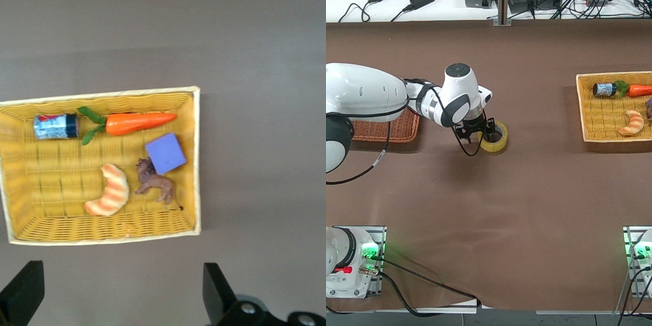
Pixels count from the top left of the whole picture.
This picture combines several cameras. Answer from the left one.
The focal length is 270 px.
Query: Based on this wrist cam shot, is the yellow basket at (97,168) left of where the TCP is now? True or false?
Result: True.
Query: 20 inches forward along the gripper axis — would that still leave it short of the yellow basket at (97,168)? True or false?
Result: False.
